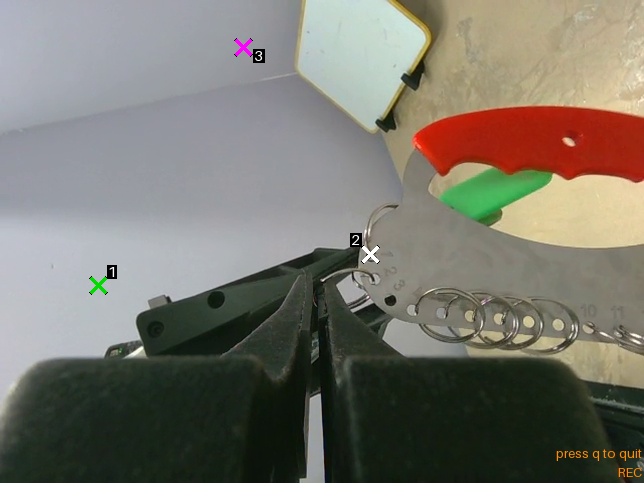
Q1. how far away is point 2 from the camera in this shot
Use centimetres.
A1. 15.5cm

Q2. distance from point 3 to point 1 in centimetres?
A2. 52.9cm

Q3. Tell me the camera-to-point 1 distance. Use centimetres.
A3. 72.5cm

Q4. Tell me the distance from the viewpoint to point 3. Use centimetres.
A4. 76.4cm

